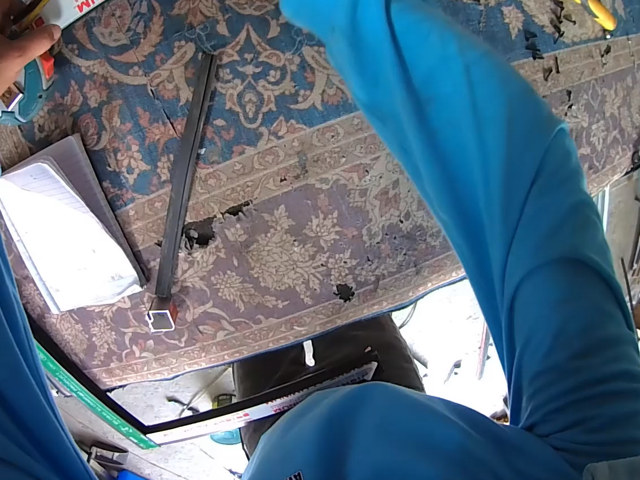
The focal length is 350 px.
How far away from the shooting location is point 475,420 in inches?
8.33

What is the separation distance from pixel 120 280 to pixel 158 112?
0.642 ft

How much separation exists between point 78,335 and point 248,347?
245 mm

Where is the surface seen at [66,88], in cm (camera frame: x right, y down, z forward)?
(-25.4, -15.3, 26.0)

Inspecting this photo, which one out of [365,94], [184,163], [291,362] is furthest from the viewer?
[291,362]

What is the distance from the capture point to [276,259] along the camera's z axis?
0.390 metres

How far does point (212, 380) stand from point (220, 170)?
141.1 centimetres

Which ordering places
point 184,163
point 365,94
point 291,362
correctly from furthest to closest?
point 291,362
point 184,163
point 365,94

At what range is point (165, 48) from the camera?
27.0cm

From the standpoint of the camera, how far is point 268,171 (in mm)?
346

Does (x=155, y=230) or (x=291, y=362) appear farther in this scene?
(x=291, y=362)

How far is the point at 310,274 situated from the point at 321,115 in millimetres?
179

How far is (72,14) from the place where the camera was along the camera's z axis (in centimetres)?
20.1

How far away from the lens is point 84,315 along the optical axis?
14.90 inches

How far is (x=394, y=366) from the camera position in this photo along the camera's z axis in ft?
1.742

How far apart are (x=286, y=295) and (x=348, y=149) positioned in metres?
0.183

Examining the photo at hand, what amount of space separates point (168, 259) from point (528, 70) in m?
0.488

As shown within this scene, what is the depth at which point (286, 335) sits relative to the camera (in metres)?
0.441

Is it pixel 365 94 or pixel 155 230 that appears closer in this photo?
pixel 365 94

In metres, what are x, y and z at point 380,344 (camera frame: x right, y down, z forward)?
(0.102, 0.170, 0.548)

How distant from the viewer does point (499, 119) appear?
0.615ft

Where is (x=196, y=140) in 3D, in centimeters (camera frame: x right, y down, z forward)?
(-11.7, -9.5, 31.0)
